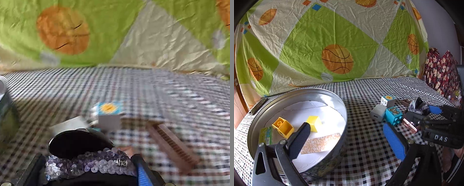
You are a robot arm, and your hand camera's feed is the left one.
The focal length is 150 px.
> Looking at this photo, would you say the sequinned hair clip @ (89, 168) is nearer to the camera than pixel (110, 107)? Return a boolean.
true
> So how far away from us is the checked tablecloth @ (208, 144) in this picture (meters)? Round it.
0.20 meters
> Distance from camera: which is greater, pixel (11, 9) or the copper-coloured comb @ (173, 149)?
pixel (11, 9)
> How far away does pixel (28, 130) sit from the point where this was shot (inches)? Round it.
8 inches
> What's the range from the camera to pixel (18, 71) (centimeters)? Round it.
46 centimeters
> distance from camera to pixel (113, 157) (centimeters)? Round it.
10 centimeters
